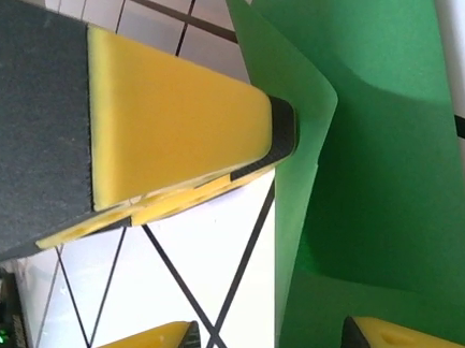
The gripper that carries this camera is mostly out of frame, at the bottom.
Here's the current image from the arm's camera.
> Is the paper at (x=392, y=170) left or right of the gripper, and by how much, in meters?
Right: 0.029 m
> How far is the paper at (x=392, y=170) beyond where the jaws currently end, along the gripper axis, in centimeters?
2.6 cm
